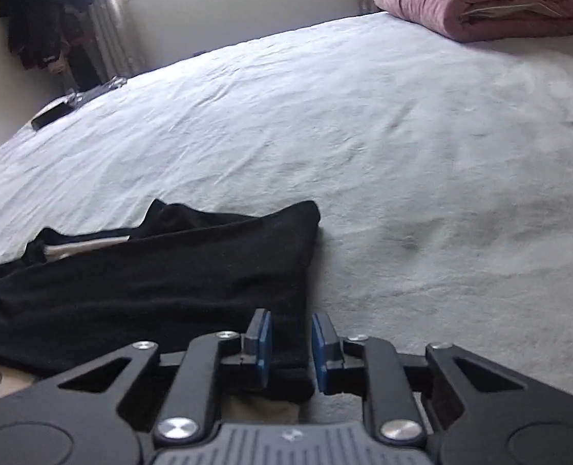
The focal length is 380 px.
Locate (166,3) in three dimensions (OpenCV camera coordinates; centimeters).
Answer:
(-77.2, -146.1, 203.2)

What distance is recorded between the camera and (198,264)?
0.689ft

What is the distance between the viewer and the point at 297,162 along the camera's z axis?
12.54 inches

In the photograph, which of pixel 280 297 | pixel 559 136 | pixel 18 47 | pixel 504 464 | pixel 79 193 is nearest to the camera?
pixel 504 464

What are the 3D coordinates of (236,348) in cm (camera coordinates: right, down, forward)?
(-1.3, 3.0, 9.5)

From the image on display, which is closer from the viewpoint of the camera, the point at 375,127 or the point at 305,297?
the point at 305,297

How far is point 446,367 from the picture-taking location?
73 mm

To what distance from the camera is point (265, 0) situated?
79.71 inches

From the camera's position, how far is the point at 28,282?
0.757 feet

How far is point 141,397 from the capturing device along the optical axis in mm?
69

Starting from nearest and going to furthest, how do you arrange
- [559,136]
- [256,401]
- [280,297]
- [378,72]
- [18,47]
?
1. [256,401]
2. [280,297]
3. [559,136]
4. [378,72]
5. [18,47]

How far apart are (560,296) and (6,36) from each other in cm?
270.6

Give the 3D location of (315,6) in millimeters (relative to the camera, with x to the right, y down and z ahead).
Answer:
(174, -1368, 2016)

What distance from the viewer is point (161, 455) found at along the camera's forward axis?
1.91 inches

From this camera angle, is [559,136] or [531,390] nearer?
[531,390]

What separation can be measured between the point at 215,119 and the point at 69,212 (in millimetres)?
207

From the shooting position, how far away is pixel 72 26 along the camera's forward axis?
1902mm

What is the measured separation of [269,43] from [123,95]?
0.344 metres

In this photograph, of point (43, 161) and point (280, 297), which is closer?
point (280, 297)

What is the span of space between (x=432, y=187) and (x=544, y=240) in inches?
3.50

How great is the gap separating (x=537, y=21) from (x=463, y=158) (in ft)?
2.070

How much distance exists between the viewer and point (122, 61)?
2143 mm

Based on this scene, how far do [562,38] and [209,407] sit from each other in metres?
0.833
